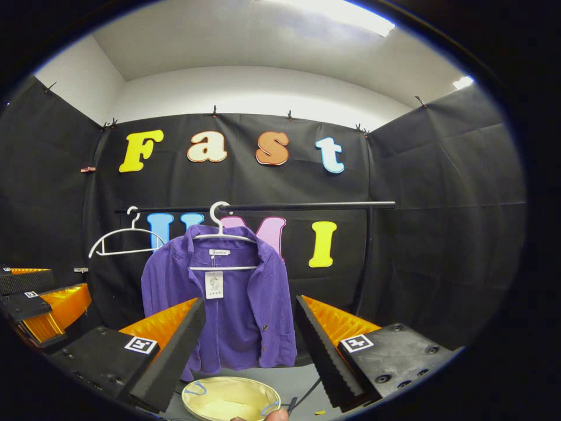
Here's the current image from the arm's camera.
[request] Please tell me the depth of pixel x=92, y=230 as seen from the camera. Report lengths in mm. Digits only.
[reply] 619
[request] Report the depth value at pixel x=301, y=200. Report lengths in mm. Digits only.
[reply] 1090
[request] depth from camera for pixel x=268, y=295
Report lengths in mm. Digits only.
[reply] 513
